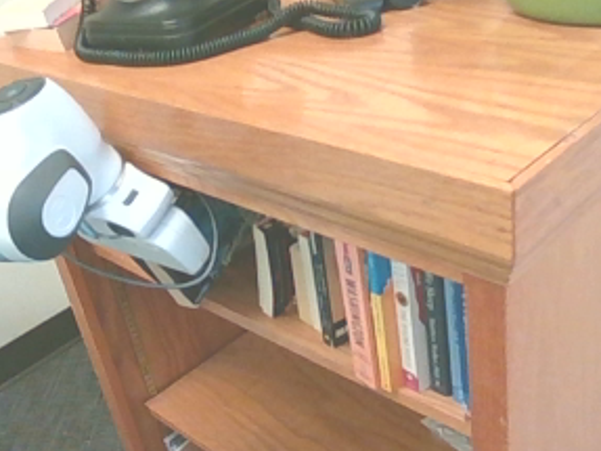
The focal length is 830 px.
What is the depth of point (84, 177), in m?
0.80
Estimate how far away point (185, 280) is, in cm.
99.6
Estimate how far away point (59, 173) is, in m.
0.77
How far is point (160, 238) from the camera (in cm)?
86.1
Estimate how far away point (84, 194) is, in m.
0.80
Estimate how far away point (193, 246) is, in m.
0.89
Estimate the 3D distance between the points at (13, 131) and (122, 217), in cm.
14.0
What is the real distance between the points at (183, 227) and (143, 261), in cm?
13.5
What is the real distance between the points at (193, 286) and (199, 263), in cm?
12.2
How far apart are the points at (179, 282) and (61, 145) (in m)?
0.25
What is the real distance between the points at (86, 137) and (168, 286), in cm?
26.3
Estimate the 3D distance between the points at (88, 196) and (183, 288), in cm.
22.7
